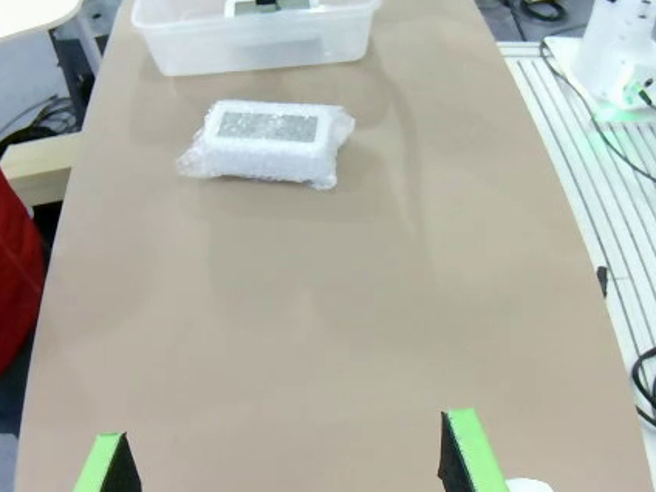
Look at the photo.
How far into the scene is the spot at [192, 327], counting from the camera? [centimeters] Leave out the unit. 53
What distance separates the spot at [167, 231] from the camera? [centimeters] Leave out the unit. 60
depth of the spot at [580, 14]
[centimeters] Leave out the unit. 243
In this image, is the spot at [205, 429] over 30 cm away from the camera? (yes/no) Yes.
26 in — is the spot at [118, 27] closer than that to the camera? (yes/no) No.
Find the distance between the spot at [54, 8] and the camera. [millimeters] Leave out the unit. 912
